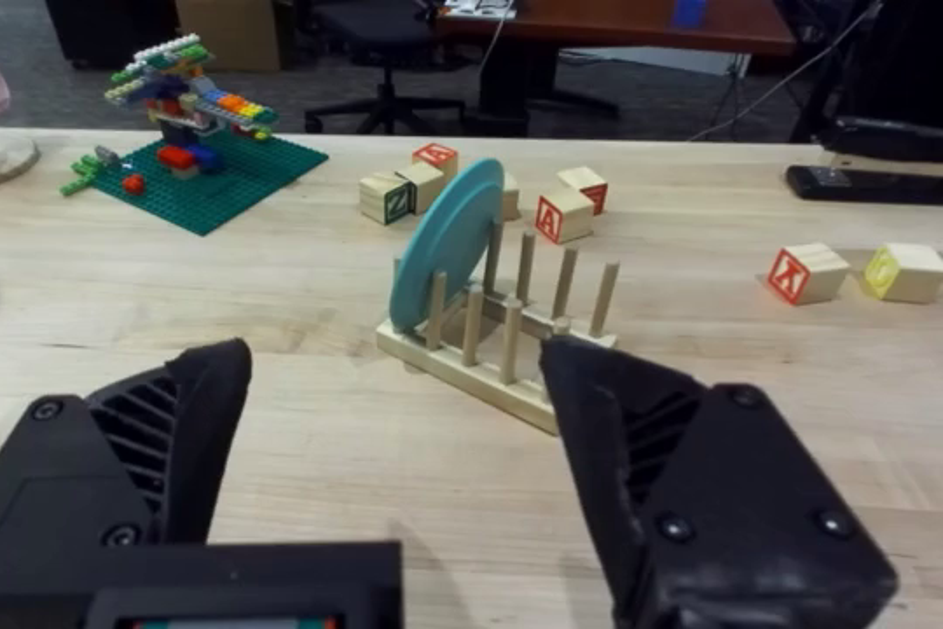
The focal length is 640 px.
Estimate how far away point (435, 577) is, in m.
0.293
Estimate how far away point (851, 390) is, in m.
0.376
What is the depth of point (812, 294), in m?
0.432
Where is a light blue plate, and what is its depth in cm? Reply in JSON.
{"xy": [447, 243], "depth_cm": 34.6}
